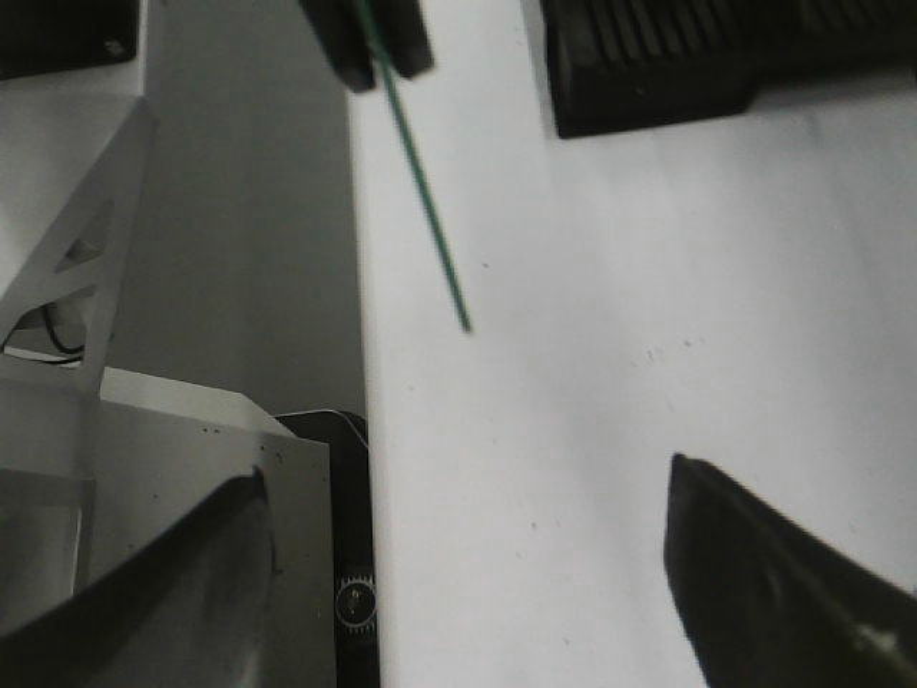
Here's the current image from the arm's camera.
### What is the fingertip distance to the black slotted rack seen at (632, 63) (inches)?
10.7

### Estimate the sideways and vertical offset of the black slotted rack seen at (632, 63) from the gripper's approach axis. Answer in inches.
3.0 right; 2.7 up

